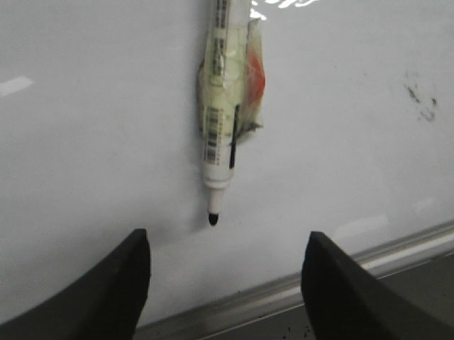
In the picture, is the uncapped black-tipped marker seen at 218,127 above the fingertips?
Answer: Yes.
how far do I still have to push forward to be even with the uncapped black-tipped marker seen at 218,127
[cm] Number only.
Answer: 3.9
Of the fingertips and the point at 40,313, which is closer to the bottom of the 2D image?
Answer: The point at 40,313.
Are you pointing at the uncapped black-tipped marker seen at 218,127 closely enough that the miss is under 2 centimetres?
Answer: No.
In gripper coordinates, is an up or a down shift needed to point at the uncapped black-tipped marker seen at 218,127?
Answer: up
